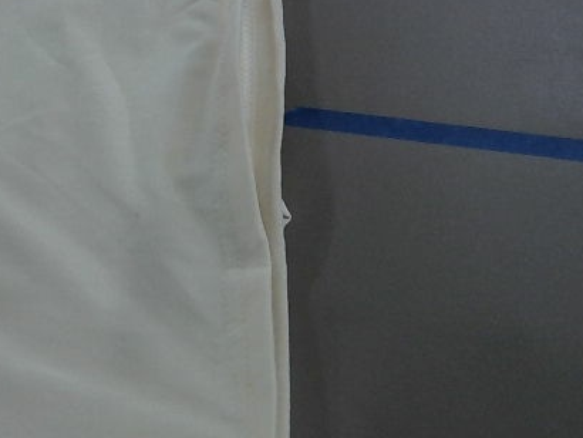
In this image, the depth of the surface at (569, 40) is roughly 283 mm.
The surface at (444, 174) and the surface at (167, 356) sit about 138 mm from each other.
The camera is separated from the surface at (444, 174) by 278 mm.
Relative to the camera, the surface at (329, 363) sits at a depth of 267 mm.
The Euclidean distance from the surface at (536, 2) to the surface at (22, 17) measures 253 mm.
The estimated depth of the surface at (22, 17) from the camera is 335 mm.
